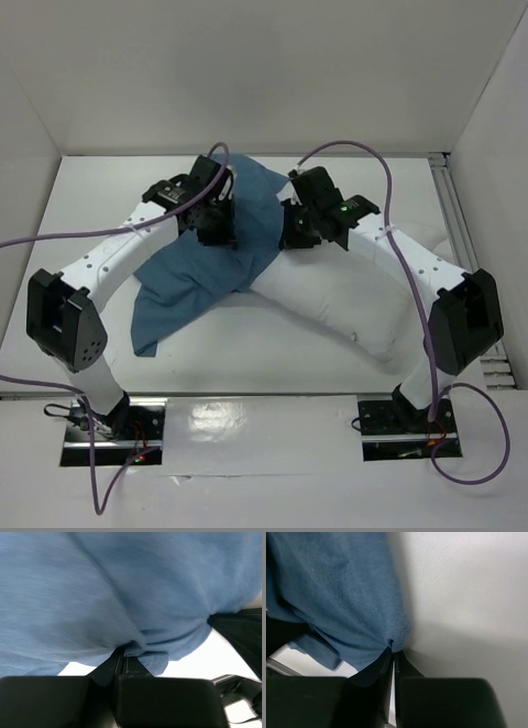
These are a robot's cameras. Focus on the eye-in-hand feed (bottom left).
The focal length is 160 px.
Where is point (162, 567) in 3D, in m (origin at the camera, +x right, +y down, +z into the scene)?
(0.024, -0.049, 0.122)

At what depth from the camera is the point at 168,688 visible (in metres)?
0.032

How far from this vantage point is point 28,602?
11.8cm

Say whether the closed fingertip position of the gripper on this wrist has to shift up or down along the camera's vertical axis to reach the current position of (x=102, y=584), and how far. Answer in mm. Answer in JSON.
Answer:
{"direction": "up", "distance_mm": 51}

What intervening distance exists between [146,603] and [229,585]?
77mm

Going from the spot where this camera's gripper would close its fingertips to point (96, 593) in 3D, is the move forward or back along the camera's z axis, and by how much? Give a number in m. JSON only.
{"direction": "back", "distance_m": 0.030}

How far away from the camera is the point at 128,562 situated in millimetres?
116

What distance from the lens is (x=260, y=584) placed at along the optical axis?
0.470 ft

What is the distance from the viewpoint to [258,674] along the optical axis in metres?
0.142

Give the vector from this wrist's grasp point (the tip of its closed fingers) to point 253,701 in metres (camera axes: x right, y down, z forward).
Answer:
(0.349, 0.179, 0.294)

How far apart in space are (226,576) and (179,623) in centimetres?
5.6

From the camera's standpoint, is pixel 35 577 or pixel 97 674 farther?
pixel 35 577

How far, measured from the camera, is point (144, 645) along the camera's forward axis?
0.489 feet

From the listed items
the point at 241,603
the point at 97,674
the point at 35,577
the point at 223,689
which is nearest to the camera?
the point at 97,674

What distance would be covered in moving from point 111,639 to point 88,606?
3.4cm

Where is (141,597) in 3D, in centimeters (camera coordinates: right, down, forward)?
(0.8, -2.7, 12.9)

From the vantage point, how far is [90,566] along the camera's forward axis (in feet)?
0.364

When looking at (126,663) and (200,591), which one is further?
(200,591)

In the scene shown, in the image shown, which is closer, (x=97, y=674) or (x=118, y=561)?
(x=97, y=674)

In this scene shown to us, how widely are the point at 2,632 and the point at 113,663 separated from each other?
98 mm

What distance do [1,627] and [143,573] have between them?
0.119 meters

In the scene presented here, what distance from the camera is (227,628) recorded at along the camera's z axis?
0.517 feet

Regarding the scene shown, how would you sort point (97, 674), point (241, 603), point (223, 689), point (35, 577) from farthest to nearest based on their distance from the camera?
point (223, 689)
point (241, 603)
point (35, 577)
point (97, 674)

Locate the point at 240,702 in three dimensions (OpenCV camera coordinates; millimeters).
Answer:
(355, 232, 518)

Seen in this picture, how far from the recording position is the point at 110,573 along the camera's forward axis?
0.383 feet

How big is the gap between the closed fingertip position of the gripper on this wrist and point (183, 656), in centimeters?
7.1
